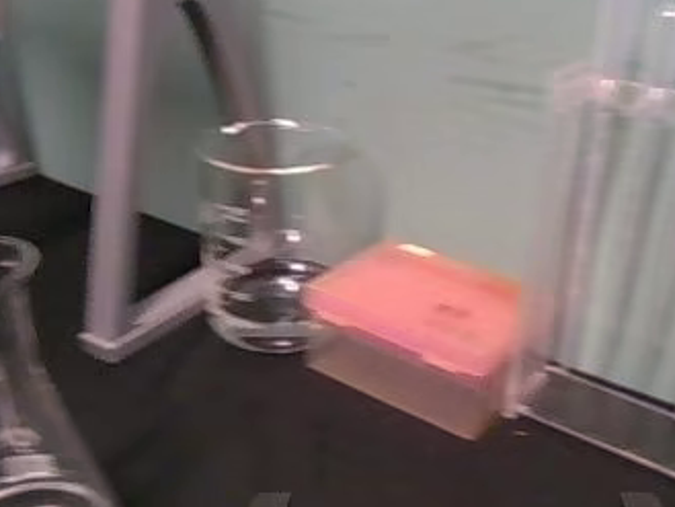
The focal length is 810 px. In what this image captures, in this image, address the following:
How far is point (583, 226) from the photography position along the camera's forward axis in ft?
1.439

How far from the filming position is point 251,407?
1.439ft

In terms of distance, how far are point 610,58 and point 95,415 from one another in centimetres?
32.1

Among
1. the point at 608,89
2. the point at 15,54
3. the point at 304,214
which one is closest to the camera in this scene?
the point at 608,89

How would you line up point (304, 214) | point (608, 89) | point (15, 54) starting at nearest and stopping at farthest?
1. point (608, 89)
2. point (304, 214)
3. point (15, 54)

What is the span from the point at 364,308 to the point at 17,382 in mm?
201

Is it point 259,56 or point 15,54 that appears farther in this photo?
point 15,54

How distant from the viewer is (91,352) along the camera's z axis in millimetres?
482

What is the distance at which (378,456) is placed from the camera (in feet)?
1.319

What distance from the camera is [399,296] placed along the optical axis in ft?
1.460

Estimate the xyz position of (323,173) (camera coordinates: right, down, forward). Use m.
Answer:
(-0.007, -0.043, 0.436)

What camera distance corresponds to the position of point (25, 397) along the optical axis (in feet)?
0.907

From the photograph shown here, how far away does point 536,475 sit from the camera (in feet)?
1.276

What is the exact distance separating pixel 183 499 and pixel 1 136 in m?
0.452

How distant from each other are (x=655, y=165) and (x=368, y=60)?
0.598 feet

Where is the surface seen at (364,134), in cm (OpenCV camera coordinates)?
(1.8, -7.5, 50.9)

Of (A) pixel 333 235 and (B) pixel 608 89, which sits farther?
(A) pixel 333 235

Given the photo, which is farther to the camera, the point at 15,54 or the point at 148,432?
the point at 15,54

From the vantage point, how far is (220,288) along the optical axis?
0.479 m

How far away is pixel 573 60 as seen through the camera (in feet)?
1.346

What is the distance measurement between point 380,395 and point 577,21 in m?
0.223

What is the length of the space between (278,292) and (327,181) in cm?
7.2

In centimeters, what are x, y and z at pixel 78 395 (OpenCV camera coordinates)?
(-13.7, 7.6, 44.7)
